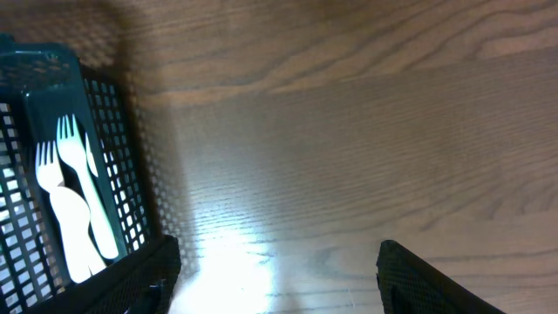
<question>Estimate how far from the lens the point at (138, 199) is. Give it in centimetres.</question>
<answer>28.2 cm or so.</answer>
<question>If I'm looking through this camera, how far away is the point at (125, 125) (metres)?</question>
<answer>The depth is 0.286 m.</answer>
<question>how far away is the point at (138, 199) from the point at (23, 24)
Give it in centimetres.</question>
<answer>Close to 21.0 cm.</answer>
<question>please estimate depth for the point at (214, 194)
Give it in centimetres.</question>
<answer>Close to 31.1 cm.</answer>
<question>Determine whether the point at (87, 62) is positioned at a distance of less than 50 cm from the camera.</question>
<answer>Yep</answer>
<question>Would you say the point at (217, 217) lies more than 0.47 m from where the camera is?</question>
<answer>Nope</answer>
